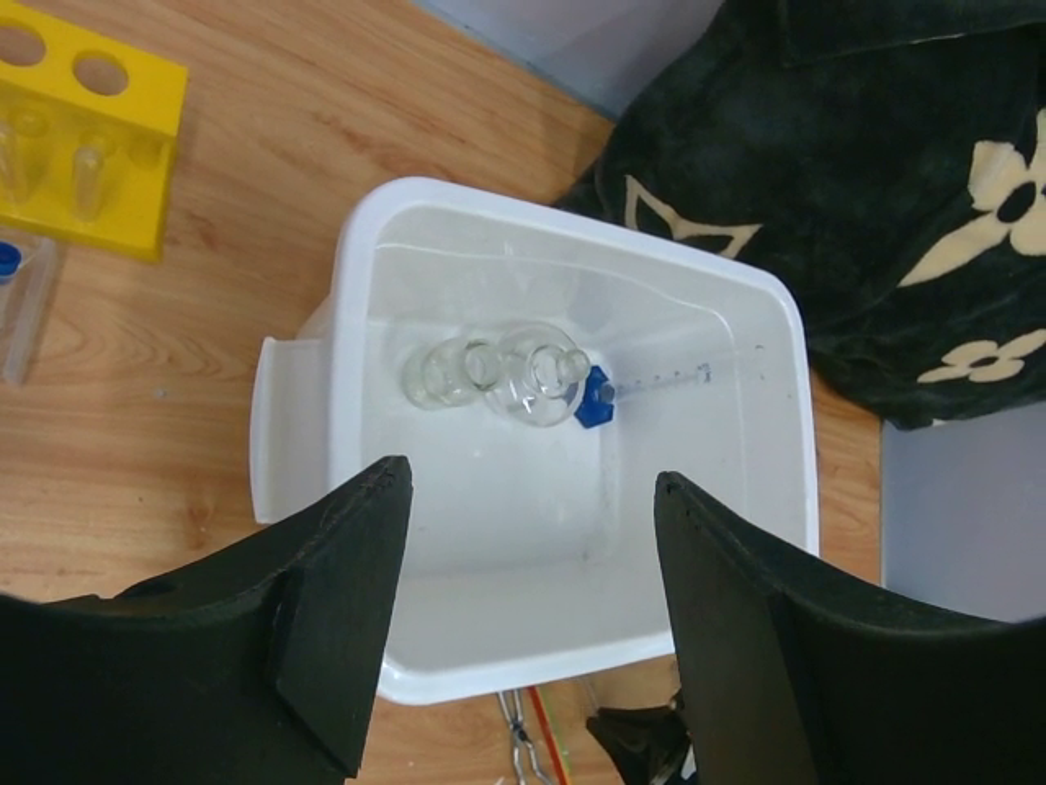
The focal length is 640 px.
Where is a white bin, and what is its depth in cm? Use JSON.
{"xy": [531, 581], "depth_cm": 49.9}
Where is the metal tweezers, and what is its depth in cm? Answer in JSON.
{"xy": [517, 723], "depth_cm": 48.5}
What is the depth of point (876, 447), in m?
0.832
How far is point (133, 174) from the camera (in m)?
0.369
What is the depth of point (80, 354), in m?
0.358
